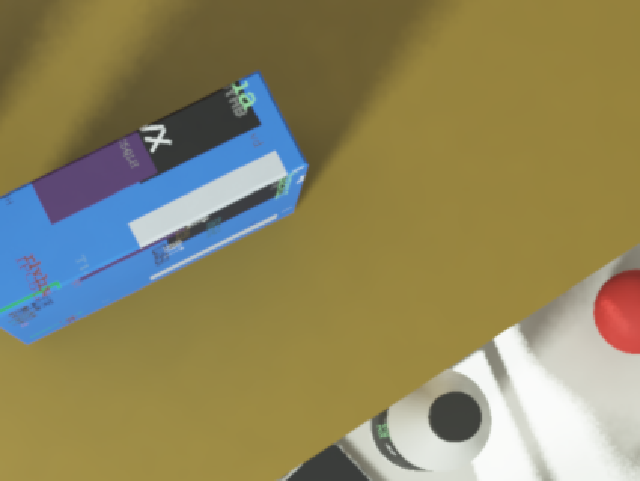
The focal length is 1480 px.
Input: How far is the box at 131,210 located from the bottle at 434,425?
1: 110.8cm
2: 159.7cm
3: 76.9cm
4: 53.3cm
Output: 4
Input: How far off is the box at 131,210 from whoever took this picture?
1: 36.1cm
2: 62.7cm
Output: 1
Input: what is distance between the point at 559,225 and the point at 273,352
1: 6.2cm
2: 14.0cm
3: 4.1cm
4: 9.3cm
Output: 4
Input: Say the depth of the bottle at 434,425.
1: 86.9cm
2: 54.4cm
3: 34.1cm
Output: 1
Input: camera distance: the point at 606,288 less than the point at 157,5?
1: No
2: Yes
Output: 1
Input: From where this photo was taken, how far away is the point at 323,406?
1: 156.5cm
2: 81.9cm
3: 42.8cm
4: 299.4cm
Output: 3
